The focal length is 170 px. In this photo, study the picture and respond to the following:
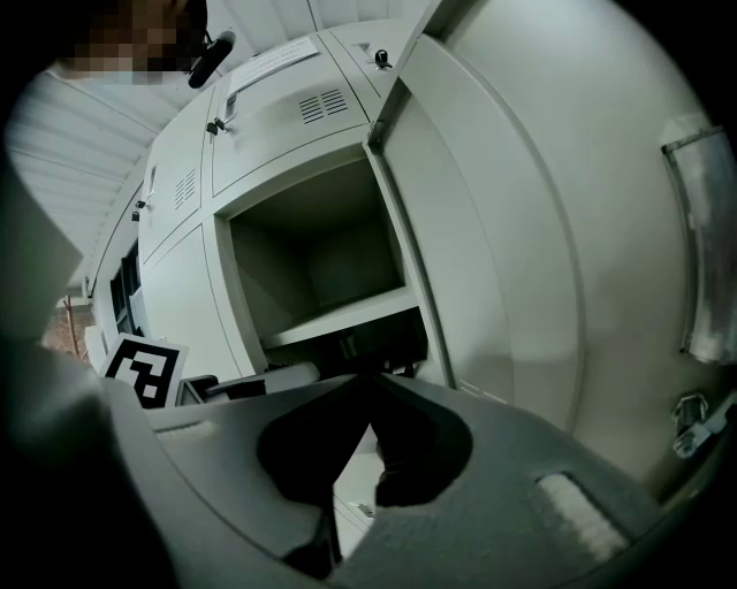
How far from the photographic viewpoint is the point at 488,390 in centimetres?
13.3

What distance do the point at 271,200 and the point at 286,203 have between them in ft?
0.10

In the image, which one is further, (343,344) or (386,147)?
(343,344)

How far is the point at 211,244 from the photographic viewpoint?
0.20m

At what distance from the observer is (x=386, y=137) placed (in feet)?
0.52

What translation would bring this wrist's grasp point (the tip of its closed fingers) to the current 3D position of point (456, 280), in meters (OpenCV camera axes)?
(0.084, -0.061, 0.037)

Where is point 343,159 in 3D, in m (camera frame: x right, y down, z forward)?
(-0.032, -0.169, 0.194)

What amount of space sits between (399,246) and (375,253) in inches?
9.30

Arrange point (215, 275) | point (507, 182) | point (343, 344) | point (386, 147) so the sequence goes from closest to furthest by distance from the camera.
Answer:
point (507, 182), point (386, 147), point (215, 275), point (343, 344)

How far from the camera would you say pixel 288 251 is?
1.572 ft

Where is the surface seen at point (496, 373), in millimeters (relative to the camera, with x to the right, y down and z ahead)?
(108, 71, 119)

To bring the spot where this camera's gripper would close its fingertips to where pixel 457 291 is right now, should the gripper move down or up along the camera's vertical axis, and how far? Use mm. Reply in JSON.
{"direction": "up", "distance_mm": 51}

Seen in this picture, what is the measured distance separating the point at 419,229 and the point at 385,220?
0.879ft

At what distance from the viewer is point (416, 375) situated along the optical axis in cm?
39.5

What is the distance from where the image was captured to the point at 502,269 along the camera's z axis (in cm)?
8.9

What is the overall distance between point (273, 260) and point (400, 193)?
1.110ft

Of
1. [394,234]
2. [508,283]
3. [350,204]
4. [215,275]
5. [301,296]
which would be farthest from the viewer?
[301,296]

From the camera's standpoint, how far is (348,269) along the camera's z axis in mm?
584

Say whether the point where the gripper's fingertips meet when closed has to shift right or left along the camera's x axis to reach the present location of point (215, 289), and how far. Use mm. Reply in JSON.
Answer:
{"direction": "left", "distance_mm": 211}

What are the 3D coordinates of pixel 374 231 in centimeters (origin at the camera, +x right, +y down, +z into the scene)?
(2.1, -19.5, 56.9)

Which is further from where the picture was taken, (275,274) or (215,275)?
(275,274)

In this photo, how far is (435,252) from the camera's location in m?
0.16

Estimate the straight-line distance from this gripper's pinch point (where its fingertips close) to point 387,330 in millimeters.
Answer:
503

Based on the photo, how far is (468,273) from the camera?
0.415 ft

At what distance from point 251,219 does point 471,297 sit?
1.306 feet

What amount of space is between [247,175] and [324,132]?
0.399ft

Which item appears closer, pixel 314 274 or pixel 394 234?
pixel 394 234
